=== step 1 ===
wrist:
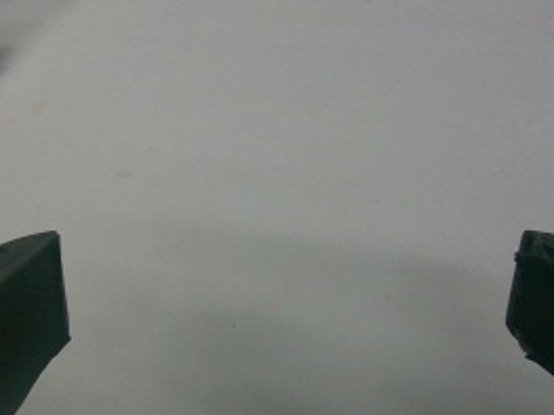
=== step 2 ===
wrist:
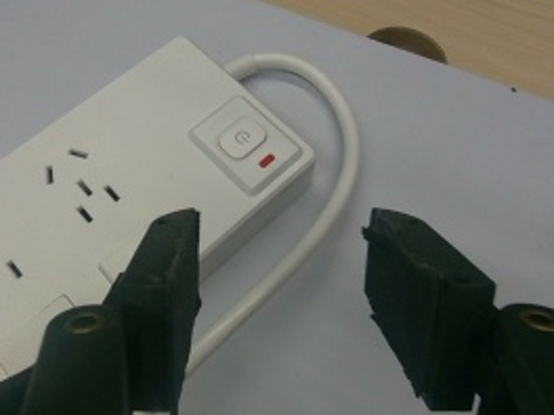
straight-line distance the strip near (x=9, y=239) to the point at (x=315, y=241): 0.113 meters.
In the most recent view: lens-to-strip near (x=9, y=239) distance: 0.160 meters.
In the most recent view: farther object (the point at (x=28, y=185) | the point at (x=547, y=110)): The point at (x=547, y=110).
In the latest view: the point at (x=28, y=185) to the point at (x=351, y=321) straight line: 0.136 meters.
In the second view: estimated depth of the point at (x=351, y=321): 0.178 meters.
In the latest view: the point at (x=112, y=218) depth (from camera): 0.165 meters.
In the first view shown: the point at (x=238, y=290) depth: 0.135 meters.
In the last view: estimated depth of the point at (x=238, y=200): 0.171 meters.
